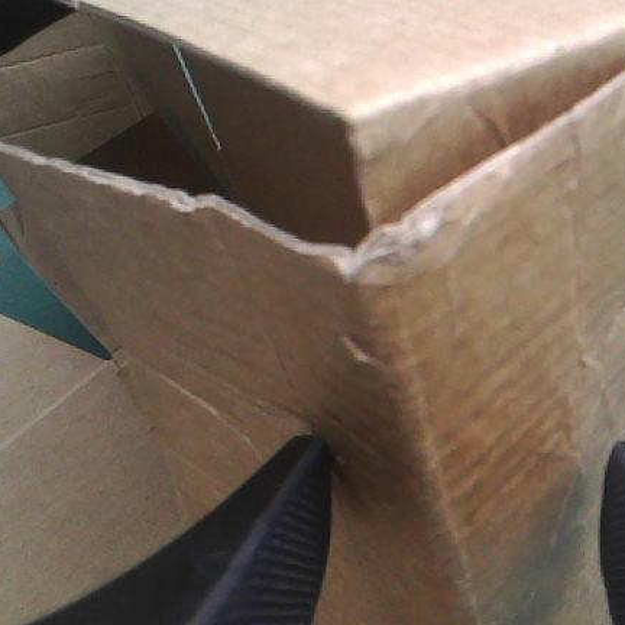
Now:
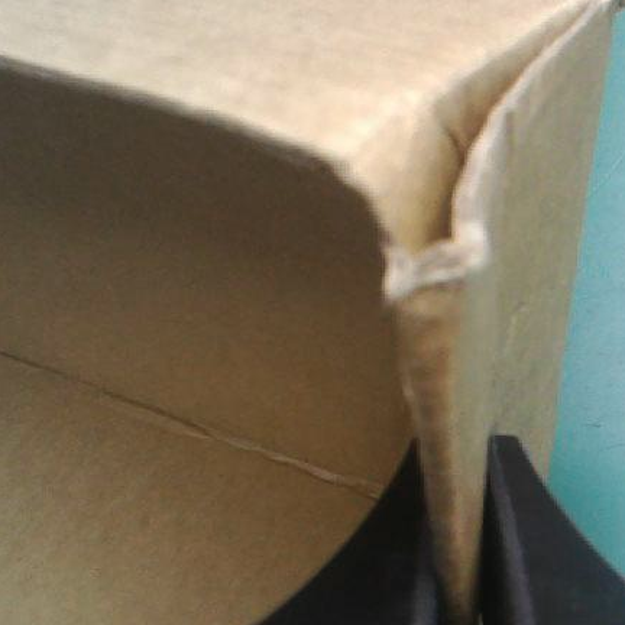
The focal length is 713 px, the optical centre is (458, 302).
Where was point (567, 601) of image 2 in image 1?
on the gripper
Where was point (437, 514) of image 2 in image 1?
on the gripper
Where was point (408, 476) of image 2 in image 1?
on the gripper
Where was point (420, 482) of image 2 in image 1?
on the gripper
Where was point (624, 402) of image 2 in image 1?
out of view
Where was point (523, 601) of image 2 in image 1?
on the gripper
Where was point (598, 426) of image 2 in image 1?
out of view
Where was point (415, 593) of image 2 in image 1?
on the gripper
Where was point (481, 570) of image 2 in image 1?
on the gripper
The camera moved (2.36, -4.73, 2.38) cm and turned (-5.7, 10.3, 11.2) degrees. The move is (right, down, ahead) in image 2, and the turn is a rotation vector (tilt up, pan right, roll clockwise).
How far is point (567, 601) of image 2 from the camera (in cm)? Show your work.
Same point in image 1: it moves with the camera, so can't triangulate
Estimated depth ≈ 7.3 cm
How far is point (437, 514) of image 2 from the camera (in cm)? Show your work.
Same point in image 1: it moves with the camera, so can't triangulate
Estimated depth ≈ 9.1 cm
